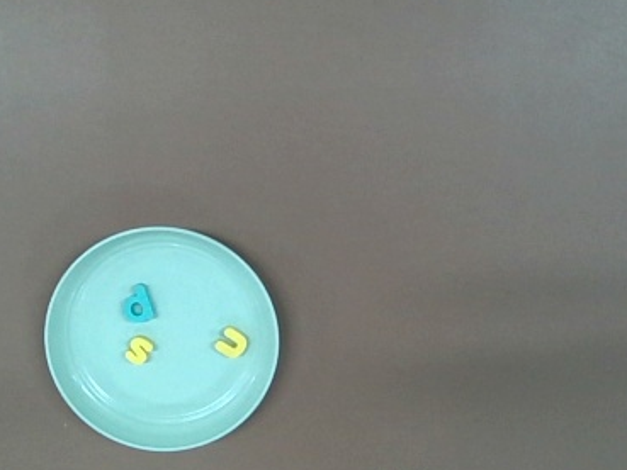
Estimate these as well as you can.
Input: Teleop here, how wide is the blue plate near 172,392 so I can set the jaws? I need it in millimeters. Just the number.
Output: 199
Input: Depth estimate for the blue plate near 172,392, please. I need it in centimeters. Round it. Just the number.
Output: 59
